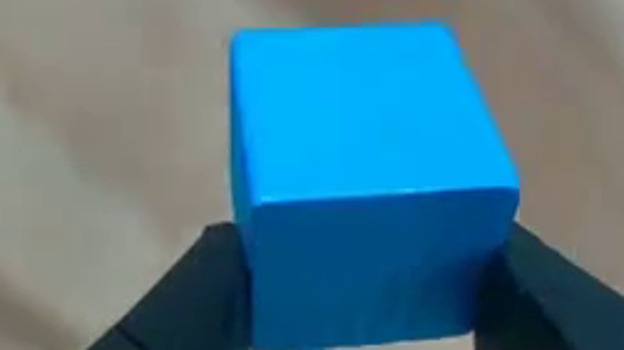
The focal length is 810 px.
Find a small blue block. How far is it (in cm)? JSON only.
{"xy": [361, 177], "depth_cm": 8.4}
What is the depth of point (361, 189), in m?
0.082
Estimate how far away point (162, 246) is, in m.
0.176
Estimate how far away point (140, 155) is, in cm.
16.5
